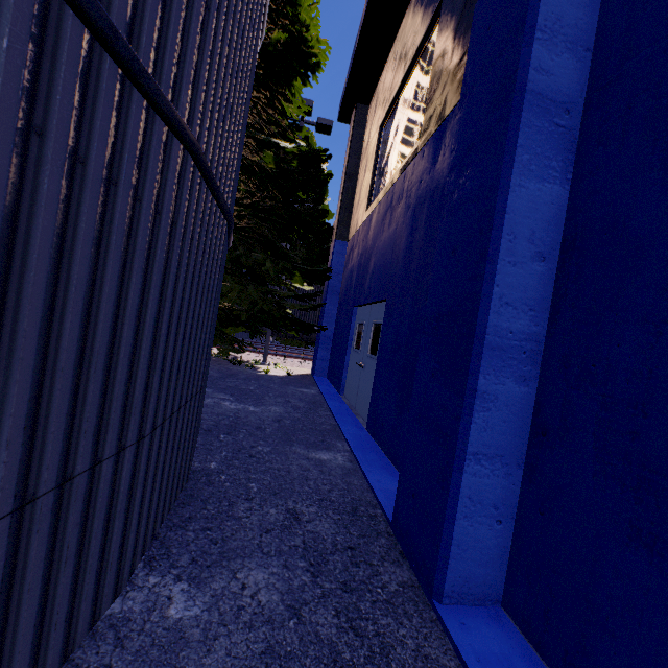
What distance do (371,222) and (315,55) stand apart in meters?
4.79

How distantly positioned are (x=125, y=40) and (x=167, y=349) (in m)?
1.56

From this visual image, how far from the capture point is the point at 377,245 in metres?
7.67

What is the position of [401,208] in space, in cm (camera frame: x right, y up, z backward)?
(126, 236, -627)

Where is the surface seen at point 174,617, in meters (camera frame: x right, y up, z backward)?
(-0.93, -1.66, -1.95)

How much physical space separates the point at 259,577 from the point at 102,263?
2.26m

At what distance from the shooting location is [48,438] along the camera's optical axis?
1.31 m

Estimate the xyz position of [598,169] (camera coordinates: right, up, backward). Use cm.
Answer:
(169, 105, -213)

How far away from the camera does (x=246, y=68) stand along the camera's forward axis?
3232mm

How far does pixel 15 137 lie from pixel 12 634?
5.87ft

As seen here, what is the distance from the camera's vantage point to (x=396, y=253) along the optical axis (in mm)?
6152

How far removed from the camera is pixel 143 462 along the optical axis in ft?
6.82

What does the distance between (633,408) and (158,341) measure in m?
2.63

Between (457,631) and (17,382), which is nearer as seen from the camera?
(17,382)

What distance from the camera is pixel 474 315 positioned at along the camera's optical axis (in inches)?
93.4

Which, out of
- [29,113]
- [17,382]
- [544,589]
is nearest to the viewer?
[29,113]

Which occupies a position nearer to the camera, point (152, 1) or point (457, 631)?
point (152, 1)

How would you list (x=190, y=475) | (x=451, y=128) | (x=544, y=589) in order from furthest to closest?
(x=451, y=128)
(x=190, y=475)
(x=544, y=589)

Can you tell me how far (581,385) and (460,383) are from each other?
2.31 feet

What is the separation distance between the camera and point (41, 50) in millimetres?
1041

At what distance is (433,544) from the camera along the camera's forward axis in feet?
7.98

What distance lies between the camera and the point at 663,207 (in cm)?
172

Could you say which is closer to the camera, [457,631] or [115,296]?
[115,296]
